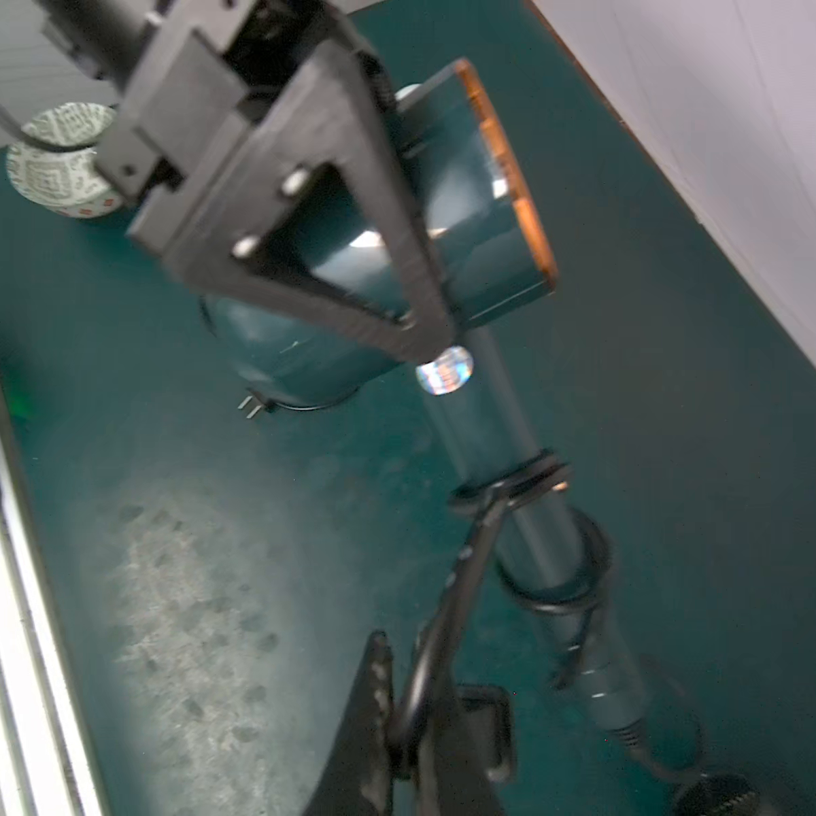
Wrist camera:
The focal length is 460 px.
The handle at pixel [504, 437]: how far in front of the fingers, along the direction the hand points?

For the fingertips to be even with the handle at pixel [504, 437], the arm must advance 7.8cm.

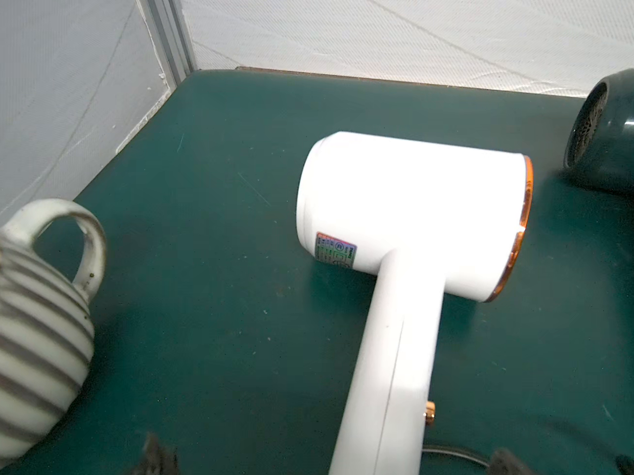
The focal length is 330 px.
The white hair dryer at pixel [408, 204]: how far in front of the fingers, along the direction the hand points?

For the fingertips to be even with the white hair dryer at pixel [408, 204], the arm must advance 9.2cm.

